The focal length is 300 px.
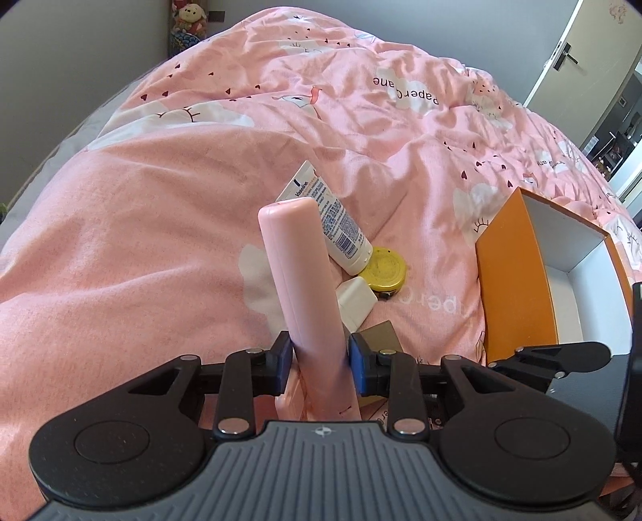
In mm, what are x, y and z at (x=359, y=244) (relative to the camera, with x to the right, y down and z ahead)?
(37, -22, 294)

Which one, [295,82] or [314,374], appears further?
[295,82]

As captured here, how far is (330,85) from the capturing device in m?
0.506

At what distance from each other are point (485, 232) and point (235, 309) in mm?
350

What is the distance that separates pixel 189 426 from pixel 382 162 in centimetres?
39.9

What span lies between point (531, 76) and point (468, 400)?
246.8 centimetres

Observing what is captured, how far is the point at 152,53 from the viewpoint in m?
1.354

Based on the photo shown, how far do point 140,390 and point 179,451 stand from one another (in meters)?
0.033

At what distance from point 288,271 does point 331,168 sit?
23.8cm

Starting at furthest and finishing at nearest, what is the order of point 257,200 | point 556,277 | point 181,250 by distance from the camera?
point 556,277 → point 257,200 → point 181,250

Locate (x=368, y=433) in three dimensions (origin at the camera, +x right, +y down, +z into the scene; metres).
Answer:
(0.010, 0.037, 0.058)

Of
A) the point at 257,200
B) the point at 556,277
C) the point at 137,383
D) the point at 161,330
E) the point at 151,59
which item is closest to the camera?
the point at 137,383

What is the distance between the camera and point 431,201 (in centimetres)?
36.3

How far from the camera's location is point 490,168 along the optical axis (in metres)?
0.450

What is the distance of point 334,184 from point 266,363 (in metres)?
0.240

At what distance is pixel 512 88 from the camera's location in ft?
5.171

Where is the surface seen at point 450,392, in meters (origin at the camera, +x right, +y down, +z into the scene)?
(0.039, 0.038, 0.079)

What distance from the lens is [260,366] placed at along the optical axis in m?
0.102

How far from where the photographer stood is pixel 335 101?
1.489ft

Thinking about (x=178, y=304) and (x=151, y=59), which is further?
(x=151, y=59)

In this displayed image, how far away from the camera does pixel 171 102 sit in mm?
338

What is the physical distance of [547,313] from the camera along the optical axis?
214 mm

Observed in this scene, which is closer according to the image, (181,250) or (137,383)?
(137,383)
